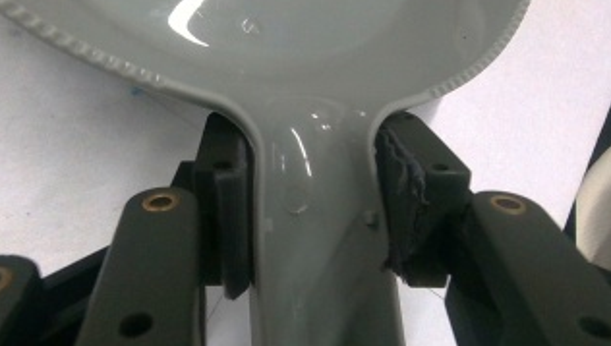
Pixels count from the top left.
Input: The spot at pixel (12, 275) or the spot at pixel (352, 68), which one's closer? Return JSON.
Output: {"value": "spot at pixel (12, 275)"}
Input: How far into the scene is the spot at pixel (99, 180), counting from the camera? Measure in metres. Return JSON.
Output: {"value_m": 0.105}
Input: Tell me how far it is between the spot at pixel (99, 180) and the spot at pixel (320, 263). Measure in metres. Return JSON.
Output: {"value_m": 0.061}
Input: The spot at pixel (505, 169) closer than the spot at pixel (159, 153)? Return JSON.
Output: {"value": false}
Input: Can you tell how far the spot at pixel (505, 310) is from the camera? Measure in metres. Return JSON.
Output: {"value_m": 0.064}
